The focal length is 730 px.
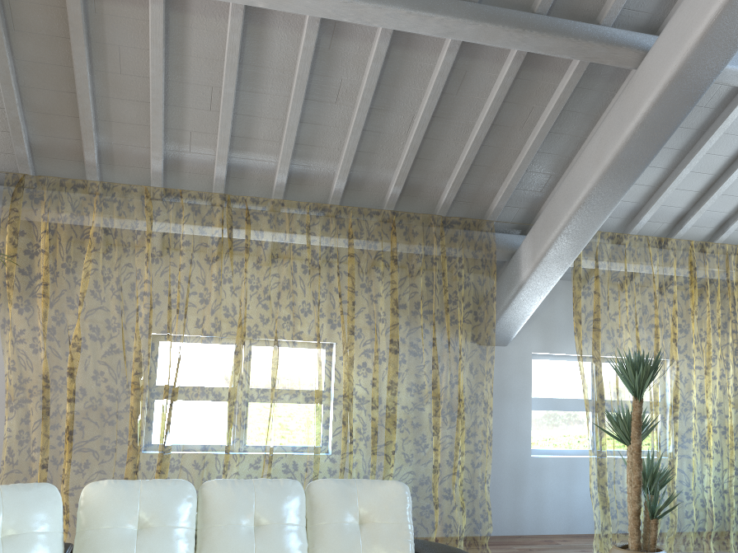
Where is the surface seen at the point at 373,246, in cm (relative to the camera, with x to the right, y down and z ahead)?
(6, -45, 1115)

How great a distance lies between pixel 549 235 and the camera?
17.4 ft

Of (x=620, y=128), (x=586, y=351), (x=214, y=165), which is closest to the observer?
(x=620, y=128)

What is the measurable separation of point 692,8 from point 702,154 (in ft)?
5.68

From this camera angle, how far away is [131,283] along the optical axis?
11185mm

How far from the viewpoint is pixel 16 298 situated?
11.0 m

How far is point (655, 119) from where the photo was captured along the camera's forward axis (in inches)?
170

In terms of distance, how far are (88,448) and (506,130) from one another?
7.92 meters

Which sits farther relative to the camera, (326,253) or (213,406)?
(326,253)

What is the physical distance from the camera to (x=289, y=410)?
10.7 meters

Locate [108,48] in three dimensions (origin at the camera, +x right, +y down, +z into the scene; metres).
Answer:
(-1.52, -1.33, 4.34)

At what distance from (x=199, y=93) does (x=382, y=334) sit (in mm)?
6656

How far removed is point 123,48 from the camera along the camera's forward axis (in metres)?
4.35

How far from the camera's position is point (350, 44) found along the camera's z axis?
4.43 m

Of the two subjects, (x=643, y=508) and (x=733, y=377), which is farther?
(x=733, y=377)

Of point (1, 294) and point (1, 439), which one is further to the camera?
point (1, 294)

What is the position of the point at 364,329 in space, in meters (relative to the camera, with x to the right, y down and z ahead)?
(-0.07, 0.81, 11.14)

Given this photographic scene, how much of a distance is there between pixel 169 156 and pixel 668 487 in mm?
13880

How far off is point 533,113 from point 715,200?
1.93 metres

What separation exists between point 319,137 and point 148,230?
11.0 metres

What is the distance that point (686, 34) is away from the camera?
3.93m

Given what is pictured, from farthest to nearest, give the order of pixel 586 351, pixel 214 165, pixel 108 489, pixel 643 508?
1. pixel 586 351
2. pixel 643 508
3. pixel 214 165
4. pixel 108 489

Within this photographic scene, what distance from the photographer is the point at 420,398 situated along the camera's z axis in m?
10.9
